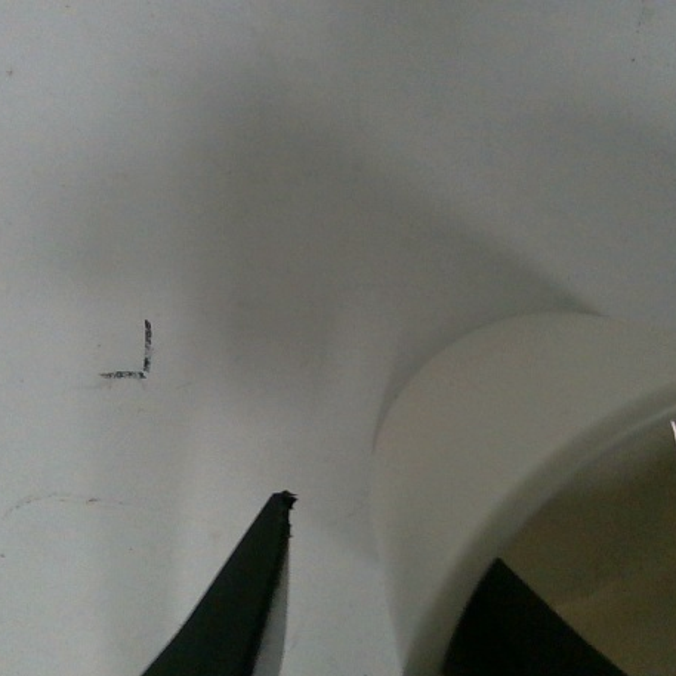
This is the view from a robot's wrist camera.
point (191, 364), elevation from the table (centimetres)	0.0
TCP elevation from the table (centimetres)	4.9
